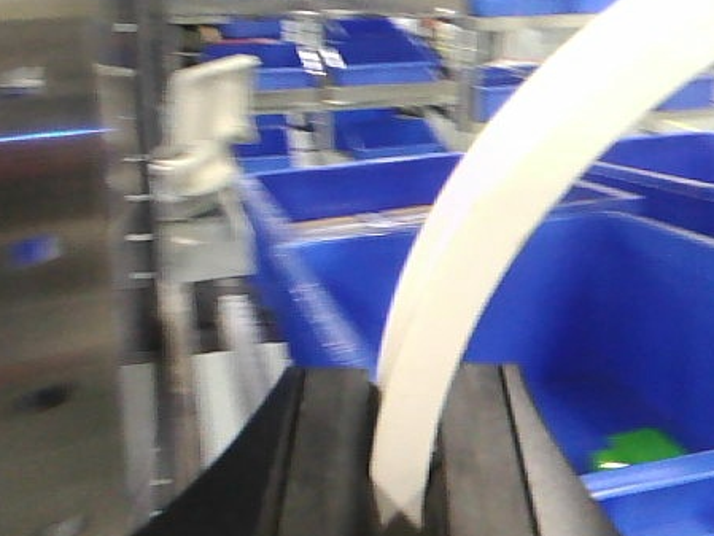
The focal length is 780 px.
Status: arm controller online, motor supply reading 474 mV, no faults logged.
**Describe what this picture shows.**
A dark two-fingered gripper holds a curved, cream-coloured strip or tube in front of several blue bins, with a green object in one of them and metal framework on the left.

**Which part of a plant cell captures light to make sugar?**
The chloroplast

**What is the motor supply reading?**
The motor supply reading is 474 mV.

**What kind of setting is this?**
It looks like a storage or work area with blue bins and metal framework.

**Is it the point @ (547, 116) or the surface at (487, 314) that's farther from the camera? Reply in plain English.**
Between the point @ (547, 116) and the surface at (487, 314), the more distant from the lens is the surface at (487, 314).

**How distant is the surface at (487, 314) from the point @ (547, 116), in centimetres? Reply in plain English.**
From the point @ (547, 116) to the surface at (487, 314) it is 65.9cm.

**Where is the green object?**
In a blue bin

